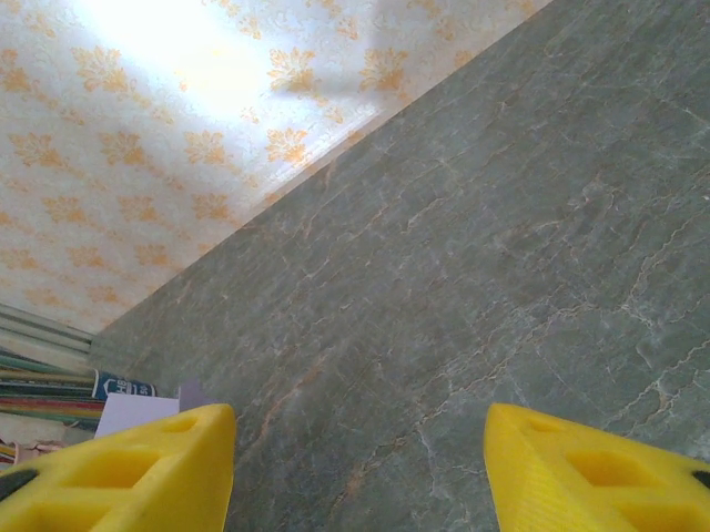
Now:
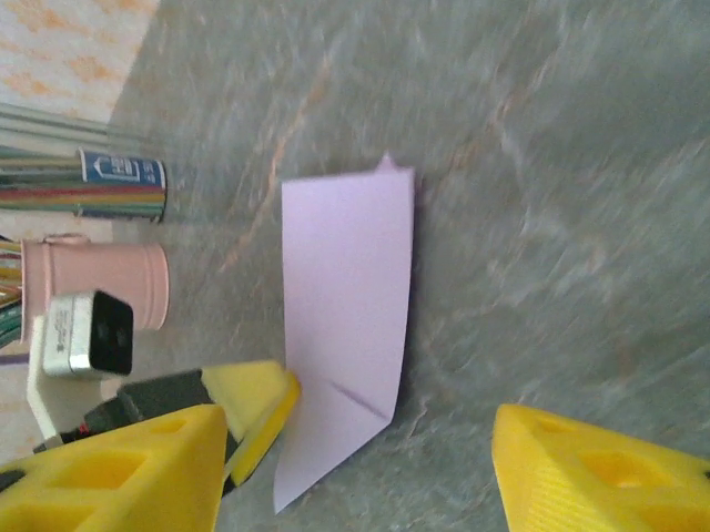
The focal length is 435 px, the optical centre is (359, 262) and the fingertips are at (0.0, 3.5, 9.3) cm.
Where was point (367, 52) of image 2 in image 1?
[348, 364]
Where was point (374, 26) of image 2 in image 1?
[354, 351]
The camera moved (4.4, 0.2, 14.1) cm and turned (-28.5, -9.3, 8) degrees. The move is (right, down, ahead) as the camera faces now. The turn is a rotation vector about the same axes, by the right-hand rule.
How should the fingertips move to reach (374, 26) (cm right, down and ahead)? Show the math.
In image 1: (354, 351)
Lens distortion: small
With the camera's turn undone = (354, 351) rotated by (28.5, 9.3, -8) degrees = (424, 124)
Shift in y = 124 - 26 = 98 px
Pixels from centre = 124 - 262 = -138 px
Depth = (focal length * move down - pixels from centre * move ahead) / shift = (435 * 0.2 - (-138) * 14.1) / 98 = (87 - (-1945.8)) / 98 = 2032.8 / 98 = 20.7 cm
Right of the camera = (x - centre x) * depth / focal length = (374 - 359) * 20.7 / 435 = 0.7 cm
Down from the camera = (y - centre y) * depth / focal length = (26 - 262) * 20.7 / 435 = -11.2 cm
From the fingertips = (right, down, depth) - fingertips = (0.7, -11.2, 20.7) - (0.0, 3.5, 9.3) = (0.7, -14.7, 11.4) cm
Between the fingers? no
